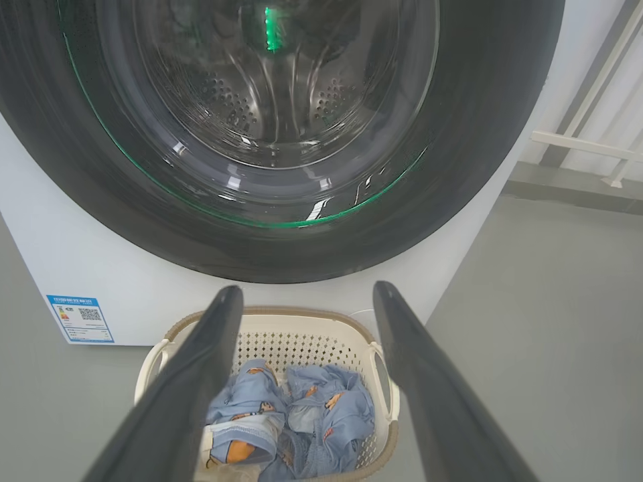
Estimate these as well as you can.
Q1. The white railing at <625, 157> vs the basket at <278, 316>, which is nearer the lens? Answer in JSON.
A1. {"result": "basket"}

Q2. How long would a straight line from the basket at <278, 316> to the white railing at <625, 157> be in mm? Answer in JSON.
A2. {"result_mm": 1530}

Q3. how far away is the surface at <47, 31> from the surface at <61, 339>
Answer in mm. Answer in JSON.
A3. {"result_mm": 471}

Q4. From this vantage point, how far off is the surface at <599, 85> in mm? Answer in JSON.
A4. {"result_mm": 1098}

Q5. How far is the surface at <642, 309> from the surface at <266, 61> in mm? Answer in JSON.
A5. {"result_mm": 1106}

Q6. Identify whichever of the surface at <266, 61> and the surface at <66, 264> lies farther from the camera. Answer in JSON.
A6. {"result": "surface at <66, 264>"}

